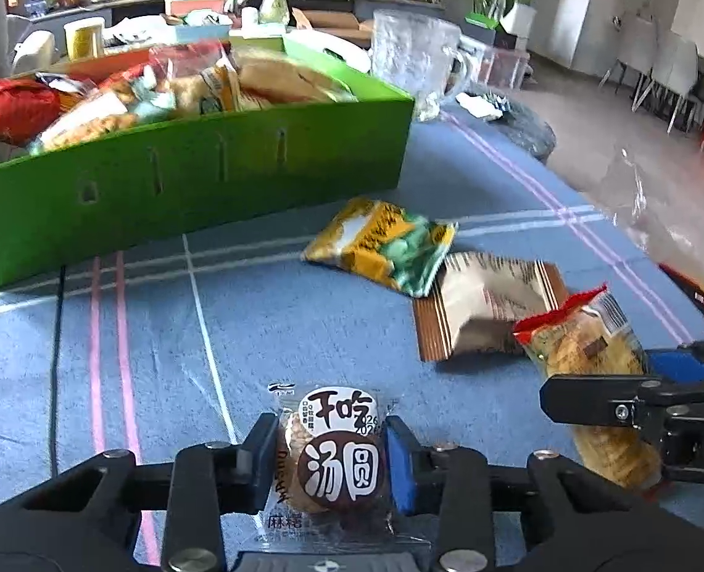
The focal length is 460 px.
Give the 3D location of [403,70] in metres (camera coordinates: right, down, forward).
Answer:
(0.050, -0.206, 0.405)

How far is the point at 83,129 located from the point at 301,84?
16.2cm

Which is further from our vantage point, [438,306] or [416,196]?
[416,196]

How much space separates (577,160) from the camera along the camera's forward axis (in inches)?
79.47

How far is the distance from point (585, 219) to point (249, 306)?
0.882 ft

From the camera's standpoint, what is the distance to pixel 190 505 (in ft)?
0.236

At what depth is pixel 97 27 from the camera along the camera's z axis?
2.412ft

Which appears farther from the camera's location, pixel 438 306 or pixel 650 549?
pixel 438 306

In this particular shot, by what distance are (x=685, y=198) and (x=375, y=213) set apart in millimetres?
2653

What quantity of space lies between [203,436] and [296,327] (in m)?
0.068

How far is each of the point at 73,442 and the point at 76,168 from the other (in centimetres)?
13.3

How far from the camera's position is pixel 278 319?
20.7 cm

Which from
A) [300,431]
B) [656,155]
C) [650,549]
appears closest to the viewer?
[650,549]

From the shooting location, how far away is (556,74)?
11.430 feet

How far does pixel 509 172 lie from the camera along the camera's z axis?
0.369 meters

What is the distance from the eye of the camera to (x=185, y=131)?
0.217 m

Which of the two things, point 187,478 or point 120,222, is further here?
point 120,222

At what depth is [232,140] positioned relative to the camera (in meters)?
0.236

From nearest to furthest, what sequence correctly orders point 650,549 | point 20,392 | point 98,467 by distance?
point 650,549, point 98,467, point 20,392

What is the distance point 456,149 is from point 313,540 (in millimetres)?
344

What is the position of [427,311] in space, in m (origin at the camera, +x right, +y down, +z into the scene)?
(0.036, 0.012, 0.218)

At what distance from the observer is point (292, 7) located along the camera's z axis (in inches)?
83.70

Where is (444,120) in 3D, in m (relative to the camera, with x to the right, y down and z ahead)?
(0.094, -0.167, 0.440)
